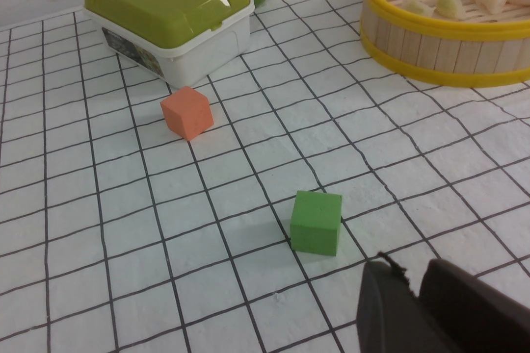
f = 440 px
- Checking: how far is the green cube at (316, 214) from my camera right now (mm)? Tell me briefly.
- The distance from the camera to the green cube at (316, 214) is 329 mm.
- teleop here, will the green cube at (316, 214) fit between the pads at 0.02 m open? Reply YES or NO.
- NO
